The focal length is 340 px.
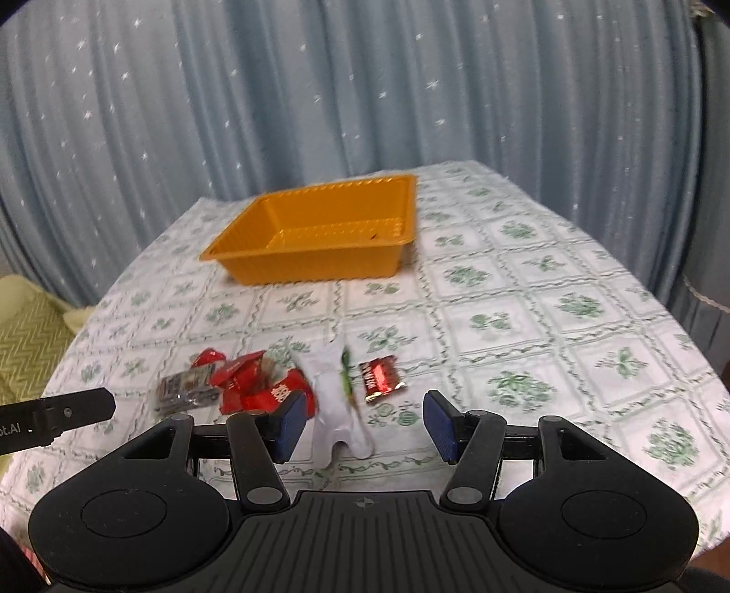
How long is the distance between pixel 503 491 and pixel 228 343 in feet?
1.002

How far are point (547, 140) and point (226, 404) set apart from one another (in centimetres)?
102.2

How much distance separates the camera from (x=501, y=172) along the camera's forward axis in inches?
34.92

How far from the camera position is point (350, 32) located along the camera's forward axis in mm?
615

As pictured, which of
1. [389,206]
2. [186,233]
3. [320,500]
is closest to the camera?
[320,500]

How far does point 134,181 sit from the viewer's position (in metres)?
0.806

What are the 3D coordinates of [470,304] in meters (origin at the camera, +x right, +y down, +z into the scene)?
(0.108, -0.011, 0.336)

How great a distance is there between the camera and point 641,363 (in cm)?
22.2

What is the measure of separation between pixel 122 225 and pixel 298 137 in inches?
24.82

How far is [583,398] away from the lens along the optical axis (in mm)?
217

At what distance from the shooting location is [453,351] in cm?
29.0

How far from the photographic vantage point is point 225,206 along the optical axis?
825 mm

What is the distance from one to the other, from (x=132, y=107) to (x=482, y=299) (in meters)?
1.016

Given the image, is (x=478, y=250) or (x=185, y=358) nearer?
(x=185, y=358)

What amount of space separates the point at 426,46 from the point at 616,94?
66.3 cm

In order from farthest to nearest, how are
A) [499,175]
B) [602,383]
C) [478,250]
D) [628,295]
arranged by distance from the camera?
[499,175], [478,250], [628,295], [602,383]

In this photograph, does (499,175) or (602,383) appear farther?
(499,175)

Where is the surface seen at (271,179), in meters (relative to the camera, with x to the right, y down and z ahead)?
(-0.260, -0.386, 0.888)

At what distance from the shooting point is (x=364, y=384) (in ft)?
0.868

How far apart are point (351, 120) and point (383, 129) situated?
3.76 inches

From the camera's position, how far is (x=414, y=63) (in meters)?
0.674

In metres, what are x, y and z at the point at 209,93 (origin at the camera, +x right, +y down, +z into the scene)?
(-0.408, -0.589, 0.695)

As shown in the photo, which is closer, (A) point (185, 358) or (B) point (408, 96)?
(A) point (185, 358)
